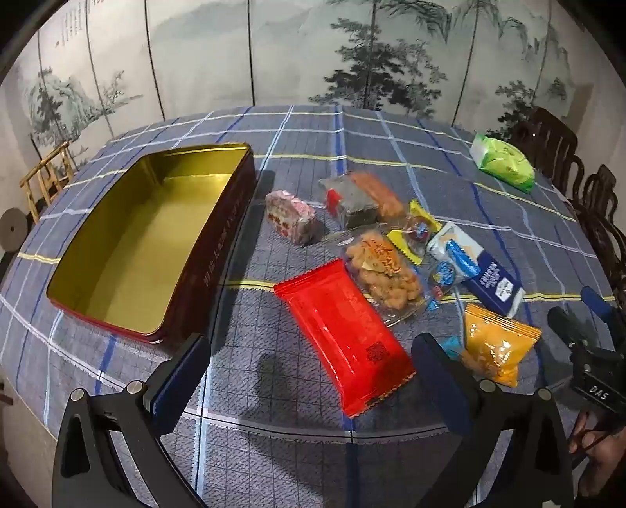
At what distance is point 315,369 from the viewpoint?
0.511ft

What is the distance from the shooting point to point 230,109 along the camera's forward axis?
1.608 ft

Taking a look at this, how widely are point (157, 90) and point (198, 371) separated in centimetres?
133.9

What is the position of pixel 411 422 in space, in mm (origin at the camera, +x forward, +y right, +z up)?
(131, 69, -108)

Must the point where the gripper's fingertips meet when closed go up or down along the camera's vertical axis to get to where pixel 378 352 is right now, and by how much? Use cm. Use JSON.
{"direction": "down", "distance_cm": 2.4}

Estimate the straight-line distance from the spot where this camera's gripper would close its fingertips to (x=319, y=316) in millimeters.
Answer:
37

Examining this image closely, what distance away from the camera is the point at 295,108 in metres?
0.47

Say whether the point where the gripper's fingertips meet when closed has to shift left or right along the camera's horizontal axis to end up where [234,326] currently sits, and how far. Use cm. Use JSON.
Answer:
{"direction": "left", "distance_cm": 5.8}

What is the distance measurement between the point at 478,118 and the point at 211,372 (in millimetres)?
1460

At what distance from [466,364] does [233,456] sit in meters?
0.18

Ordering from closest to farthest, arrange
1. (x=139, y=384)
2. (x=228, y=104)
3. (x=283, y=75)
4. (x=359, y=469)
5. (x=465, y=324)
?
(x=139, y=384), (x=359, y=469), (x=465, y=324), (x=283, y=75), (x=228, y=104)

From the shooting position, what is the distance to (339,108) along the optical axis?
474mm

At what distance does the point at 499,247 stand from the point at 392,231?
15.7 centimetres

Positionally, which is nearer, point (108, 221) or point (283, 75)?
point (108, 221)

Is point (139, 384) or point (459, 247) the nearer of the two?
point (139, 384)

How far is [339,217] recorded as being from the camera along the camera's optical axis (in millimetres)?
231

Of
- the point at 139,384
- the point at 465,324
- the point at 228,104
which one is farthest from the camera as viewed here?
the point at 228,104

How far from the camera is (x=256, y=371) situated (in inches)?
6.02

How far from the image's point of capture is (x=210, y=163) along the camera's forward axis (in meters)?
0.28

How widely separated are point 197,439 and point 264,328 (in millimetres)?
99

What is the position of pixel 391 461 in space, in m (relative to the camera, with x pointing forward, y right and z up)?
(0.114, 0.053, -0.130)

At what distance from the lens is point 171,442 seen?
11.3 centimetres

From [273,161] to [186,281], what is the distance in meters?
0.23

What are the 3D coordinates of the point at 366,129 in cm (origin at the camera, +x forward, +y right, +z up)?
(40.2, 10.4, 26.3)

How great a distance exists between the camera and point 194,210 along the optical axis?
25.1cm

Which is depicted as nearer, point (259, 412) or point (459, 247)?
point (259, 412)

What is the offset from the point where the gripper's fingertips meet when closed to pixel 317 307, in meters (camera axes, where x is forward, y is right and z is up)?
(0.042, 0.004, 0.005)
